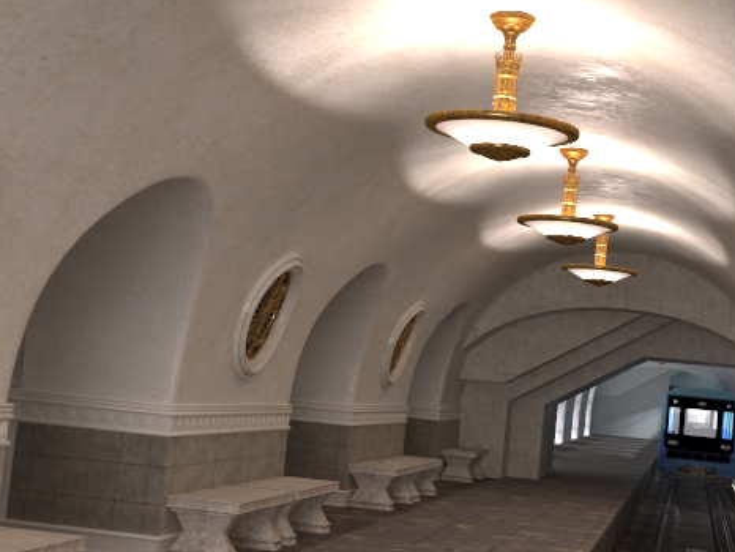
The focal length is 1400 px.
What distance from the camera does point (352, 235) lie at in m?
14.0

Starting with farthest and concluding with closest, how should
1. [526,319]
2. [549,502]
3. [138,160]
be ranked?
[526,319] → [549,502] → [138,160]

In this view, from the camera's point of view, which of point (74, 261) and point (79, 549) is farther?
point (74, 261)

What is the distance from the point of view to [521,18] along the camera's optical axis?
8.94 metres

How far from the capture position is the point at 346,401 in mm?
17133

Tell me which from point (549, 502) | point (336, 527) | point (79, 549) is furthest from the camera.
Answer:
point (549, 502)

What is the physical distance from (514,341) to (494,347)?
1.23ft

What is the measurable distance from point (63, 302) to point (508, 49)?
4475mm

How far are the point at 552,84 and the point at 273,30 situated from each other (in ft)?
10.2

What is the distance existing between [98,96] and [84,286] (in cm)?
365

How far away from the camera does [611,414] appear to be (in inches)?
2359

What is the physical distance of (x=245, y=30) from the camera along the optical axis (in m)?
8.39

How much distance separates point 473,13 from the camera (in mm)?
9042

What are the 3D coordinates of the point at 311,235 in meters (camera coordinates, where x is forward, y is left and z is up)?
(12.91, 0.51, 0.37)

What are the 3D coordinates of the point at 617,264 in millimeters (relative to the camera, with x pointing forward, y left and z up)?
(23002, -4154, 196)

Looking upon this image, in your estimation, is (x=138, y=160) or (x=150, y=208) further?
(x=150, y=208)

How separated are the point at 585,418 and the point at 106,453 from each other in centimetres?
4735

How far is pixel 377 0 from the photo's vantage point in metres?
8.60

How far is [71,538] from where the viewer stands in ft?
27.1

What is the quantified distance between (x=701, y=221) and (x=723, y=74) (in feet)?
24.9

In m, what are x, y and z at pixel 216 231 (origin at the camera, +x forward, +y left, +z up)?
(10.87, 1.15, 0.35)

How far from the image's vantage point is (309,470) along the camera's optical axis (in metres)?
17.1
